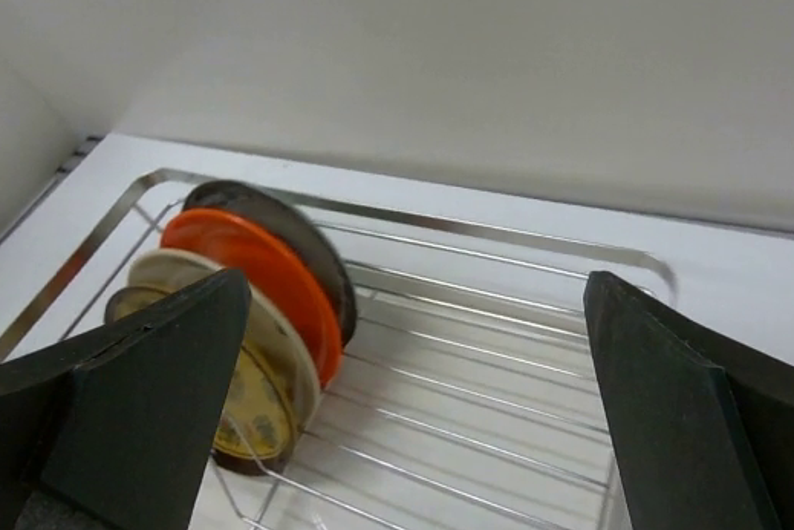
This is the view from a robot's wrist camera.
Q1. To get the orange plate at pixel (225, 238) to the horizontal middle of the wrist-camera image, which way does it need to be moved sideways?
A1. right

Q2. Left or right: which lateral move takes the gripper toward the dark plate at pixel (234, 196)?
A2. left

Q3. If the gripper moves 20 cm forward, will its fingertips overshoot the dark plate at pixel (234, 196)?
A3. yes

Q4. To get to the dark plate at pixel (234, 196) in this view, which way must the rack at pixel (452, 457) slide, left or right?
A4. left

